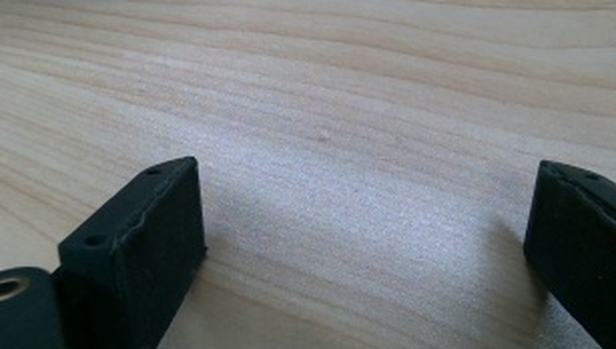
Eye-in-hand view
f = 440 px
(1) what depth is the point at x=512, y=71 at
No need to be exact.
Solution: The point at x=512, y=71 appears at a camera distance of 12 cm.
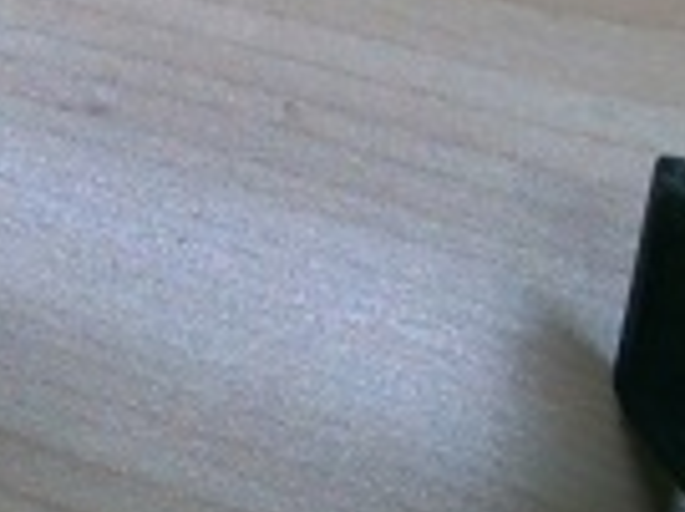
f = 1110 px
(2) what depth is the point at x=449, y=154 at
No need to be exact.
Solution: The point at x=449, y=154 appears at a camera distance of 12 cm.
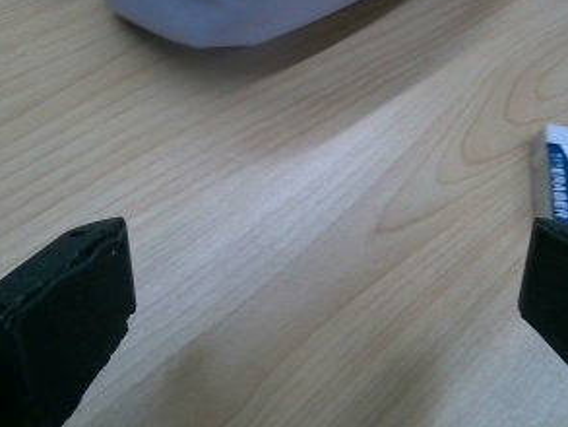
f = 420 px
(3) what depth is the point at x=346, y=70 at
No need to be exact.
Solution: The point at x=346, y=70 appears at a camera distance of 18 cm.
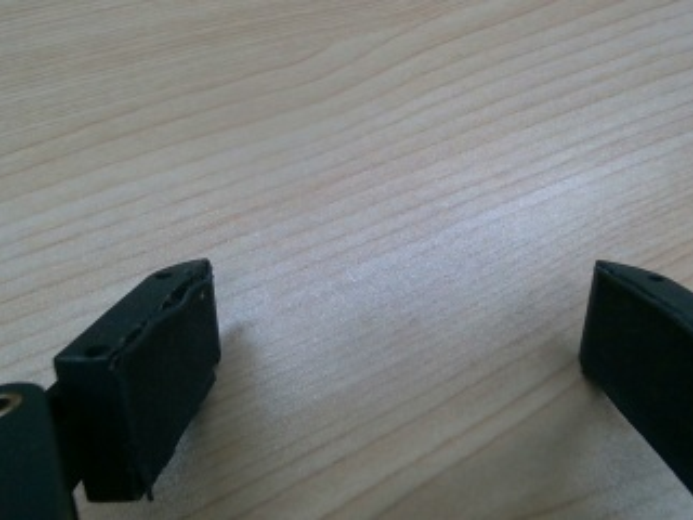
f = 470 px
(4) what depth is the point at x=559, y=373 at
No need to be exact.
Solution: The point at x=559, y=373 appears at a camera distance of 10 cm.
